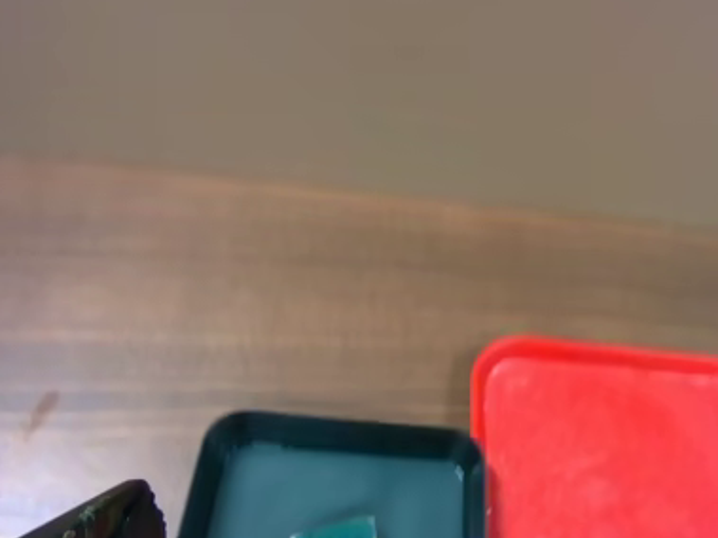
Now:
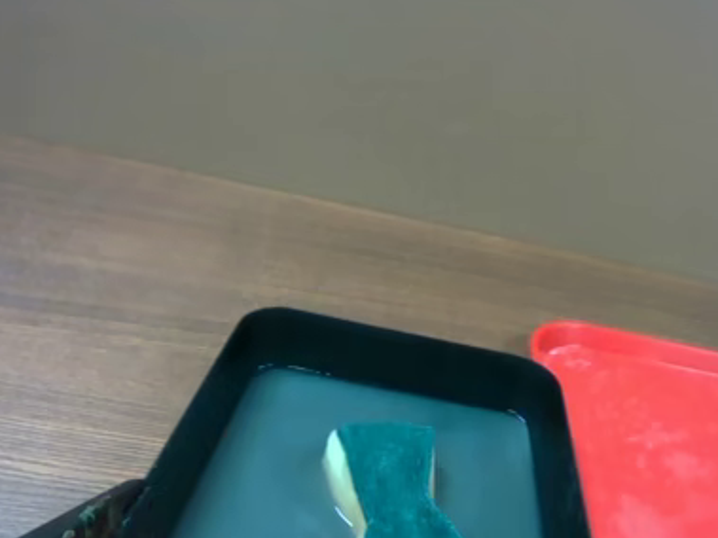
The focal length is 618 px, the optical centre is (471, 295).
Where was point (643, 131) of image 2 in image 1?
[599, 107]
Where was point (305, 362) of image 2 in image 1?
[268, 442]
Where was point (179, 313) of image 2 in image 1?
[154, 387]
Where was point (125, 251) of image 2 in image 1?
[94, 308]
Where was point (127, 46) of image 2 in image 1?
[39, 65]
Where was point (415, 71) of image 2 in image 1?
[350, 68]
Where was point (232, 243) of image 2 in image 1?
[192, 274]
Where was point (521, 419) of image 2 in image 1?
[458, 469]
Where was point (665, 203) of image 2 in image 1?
[625, 168]
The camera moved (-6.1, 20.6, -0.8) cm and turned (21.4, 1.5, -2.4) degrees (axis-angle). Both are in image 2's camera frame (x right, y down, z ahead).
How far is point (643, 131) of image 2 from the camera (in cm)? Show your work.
Same point in image 1: (599, 107)
Lens distortion: small
Without the rotation = (599, 107) rotated by (-21.4, -1.5, 2.4) degrees = (580, 349)
Disparity in y = 349 - 131 = 218 px
Pixels from centre = 349 - 295 = 54 px
Depth = (focal length · move down - pixels from centre · move ahead) / disparity = (618 · 20.6 - 54 · (-0.8)) / 218 = (12730.8 - (-43.2)) / 218 = 12774 / 218 = 58.6 cm
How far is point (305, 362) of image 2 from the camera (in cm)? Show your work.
Same point in image 1: (268, 442)
Lens distortion: small
Without the rotation = (268, 442) rotated by (-21.4, -1.5, 2.4) degrees = (198, 716)
Disparity in y = 716 - 362 = 354 px
Pixels from centre = 716 - 295 = 421 px
Depth = (focal length · move down - pixels from centre · move ahead) / disparity = (618 · 20.6 - 421 · (-0.8)) / 354 = (12730.8 - (-336.8)) / 354 = 13067.6 / 354 = 36.9 cm
